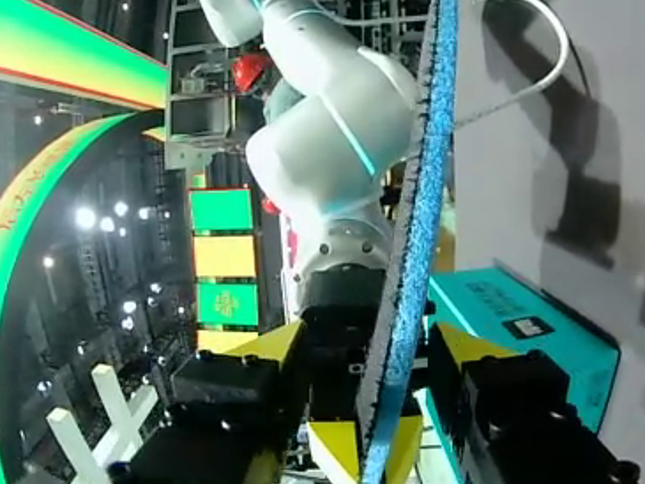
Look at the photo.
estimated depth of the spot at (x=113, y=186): 526.6cm
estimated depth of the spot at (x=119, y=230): 547.7cm
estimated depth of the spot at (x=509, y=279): 57.1cm
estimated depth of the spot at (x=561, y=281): 43.4cm
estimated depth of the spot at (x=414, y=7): 216.8cm
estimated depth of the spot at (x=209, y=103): 216.0cm
